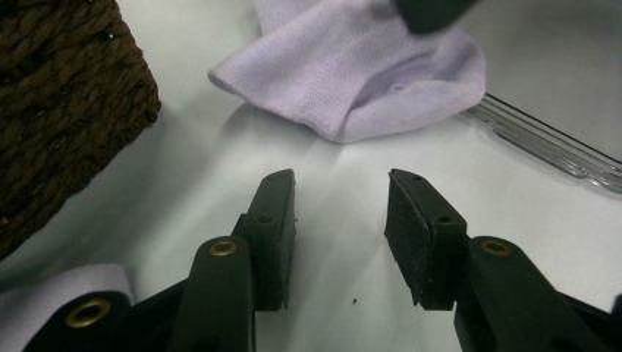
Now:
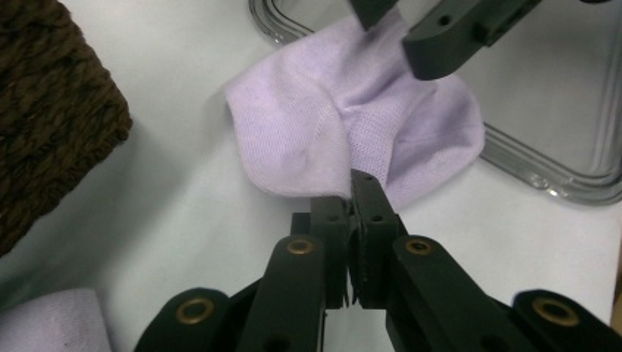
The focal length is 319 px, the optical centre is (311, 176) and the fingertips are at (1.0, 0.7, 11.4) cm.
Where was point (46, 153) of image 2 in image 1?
[80, 129]
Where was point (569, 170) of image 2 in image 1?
[611, 158]
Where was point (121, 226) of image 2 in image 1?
[149, 206]
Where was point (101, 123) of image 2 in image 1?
[132, 103]
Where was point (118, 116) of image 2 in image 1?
[148, 97]
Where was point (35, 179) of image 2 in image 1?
[70, 155]
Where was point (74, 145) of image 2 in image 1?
[106, 123]
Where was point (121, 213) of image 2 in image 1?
[149, 193]
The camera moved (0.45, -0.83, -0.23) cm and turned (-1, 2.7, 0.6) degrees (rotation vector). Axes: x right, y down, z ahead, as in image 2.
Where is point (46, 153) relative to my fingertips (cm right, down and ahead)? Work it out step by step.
Match in image 1: (80, 129)
Lens distortion: small
With the camera's turn undone = (80, 129) rotated by (1, -2.7, -0.6) degrees = (55, 124)
Disparity in y = 124 - 153 = -29 px
Pixels from centre = 124 - 176 = -52 px
Depth = (focal length · move down - pixels from centre · move ahead) / disparity = (319 · (-0.83) - (-52) · (-0.23)) / (-29) = (-264.77 - 11.96) / (-29) = -276.73 / (-29) = 9.5 cm
Right of the camera = (x - centre x) · depth / focal length = (46 - 311) · 9.5 / 319 = -7.9 cm
Down from the camera = (y - centre y) · depth / focal length = (153 - 176) · 9.5 / 319 = -0.7 cm
Offset = (right, down, depth) - fingertips = (-7.9, -0.7, 9.5) - (1.0, 0.7, 11.4) = (-8.9, -1.4, -1.9) cm
Between the fingers? no
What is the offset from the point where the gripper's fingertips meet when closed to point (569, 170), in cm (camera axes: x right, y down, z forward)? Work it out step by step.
Match in image 1: (611, 158)
Lens distortion: small
With the camera's turn undone = (611, 158) rotated by (1, -2.7, -0.6) degrees = (584, 150)
Disparity in y = 150 - 170 = -20 px
Pixels from centre = 150 - 176 = -26 px
Depth = (focal length · move down - pixels from centre · move ahead) / disparity = (319 · (-0.83) - (-26) · (-0.23)) / (-20) = (-264.77 - 5.98) / (-20) = -270.75 / (-20) = 13.5 cm
Right of the camera = (x - centre x) · depth / focal length = (569 - 311) · 13.5 / 319 = 10.9 cm
Down from the camera = (y - centre y) · depth / focal length = (170 - 176) · 13.5 / 319 = -0.3 cm
Offset = (right, down, depth) - fingertips = (10.9, -0.3, 13.5) - (1.0, 0.7, 11.4) = (9.9, -1.0, 2.1) cm
Between the fingers? no
